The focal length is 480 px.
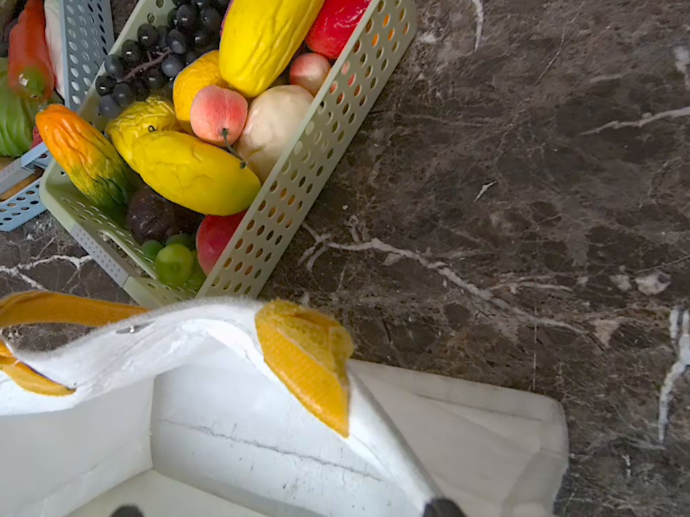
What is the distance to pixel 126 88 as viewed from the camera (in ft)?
1.245

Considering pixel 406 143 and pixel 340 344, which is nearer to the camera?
pixel 340 344

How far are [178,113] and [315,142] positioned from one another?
125mm

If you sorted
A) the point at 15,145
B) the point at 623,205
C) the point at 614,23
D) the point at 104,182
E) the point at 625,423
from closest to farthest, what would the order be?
the point at 625,423
the point at 623,205
the point at 614,23
the point at 104,182
the point at 15,145

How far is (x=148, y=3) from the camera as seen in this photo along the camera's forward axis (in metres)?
0.388

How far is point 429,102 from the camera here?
376mm

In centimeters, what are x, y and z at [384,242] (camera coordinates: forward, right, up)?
(36.6, 2.7, 1.2)

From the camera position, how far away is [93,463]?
0.949ft

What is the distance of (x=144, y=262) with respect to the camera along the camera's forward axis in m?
0.372

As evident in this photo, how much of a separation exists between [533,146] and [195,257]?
0.258 meters

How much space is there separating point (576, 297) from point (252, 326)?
237 mm

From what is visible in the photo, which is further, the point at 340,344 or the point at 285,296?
the point at 285,296

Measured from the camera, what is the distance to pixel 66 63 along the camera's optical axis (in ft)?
1.380

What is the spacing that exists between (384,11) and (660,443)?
0.294m

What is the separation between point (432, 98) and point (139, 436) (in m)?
0.320

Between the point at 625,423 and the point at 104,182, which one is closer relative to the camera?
the point at 625,423

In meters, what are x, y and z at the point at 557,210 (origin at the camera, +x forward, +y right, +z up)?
(0.332, 0.136, 0.030)

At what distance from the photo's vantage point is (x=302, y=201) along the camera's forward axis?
367mm

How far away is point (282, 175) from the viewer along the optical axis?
0.321m

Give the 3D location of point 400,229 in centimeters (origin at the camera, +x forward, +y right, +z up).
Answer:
(36.4, 3.9, 2.0)

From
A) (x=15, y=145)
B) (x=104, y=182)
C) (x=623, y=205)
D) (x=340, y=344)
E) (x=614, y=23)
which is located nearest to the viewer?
(x=340, y=344)

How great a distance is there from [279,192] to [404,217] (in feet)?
0.317

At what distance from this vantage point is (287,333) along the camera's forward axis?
144 mm
